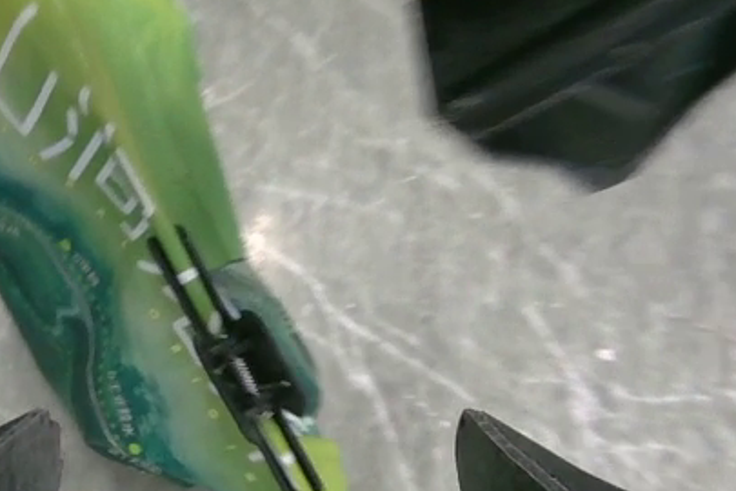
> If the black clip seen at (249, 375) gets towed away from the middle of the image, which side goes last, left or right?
right
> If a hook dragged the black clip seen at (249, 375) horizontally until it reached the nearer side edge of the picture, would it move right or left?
left
